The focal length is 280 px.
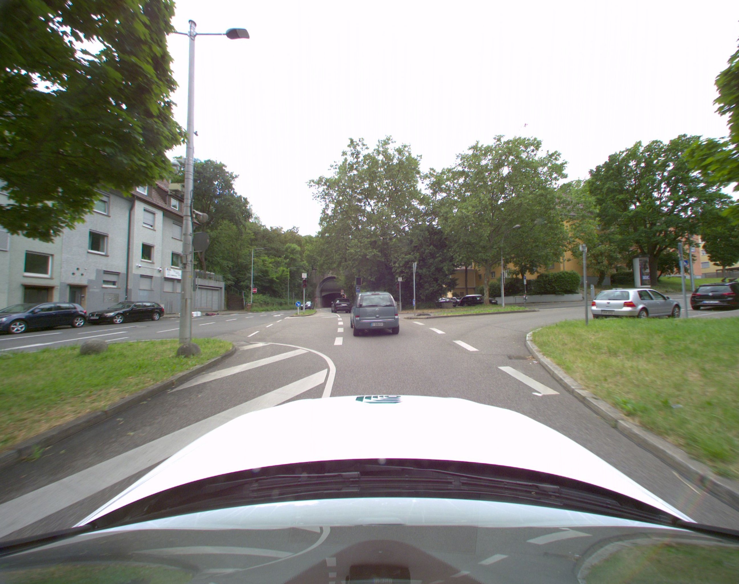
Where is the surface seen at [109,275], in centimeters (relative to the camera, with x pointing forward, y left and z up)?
(2137, 2049, 112)

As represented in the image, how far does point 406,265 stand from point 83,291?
26.5m

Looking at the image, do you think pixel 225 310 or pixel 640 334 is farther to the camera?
pixel 225 310

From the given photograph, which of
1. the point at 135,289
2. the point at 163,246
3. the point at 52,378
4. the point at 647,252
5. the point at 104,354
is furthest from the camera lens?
the point at 647,252

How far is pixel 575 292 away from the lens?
113ft

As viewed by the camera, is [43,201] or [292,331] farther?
[292,331]

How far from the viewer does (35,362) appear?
6.00 meters

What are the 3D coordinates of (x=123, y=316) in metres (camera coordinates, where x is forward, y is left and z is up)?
(17.85, 16.18, -1.64)

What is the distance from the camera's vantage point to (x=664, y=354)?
5065 mm

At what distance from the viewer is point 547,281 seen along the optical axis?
117 feet

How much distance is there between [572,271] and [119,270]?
46.3 m

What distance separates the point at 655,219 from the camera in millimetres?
30945

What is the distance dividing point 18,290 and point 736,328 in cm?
3064

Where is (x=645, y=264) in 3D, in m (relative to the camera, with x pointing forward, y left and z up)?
(33.88, -33.14, 3.08)

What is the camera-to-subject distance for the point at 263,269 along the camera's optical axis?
43774 millimetres

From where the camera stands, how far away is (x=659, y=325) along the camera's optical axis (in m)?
8.27

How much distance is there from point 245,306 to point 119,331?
1023 inches

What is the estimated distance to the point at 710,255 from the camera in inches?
1981

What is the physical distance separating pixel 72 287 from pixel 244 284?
2322 centimetres

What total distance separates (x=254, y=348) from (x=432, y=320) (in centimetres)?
923

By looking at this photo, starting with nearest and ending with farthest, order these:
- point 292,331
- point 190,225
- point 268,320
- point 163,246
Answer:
point 190,225 < point 292,331 < point 268,320 < point 163,246

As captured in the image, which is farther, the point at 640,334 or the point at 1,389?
the point at 640,334

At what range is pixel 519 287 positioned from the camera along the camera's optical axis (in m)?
41.9
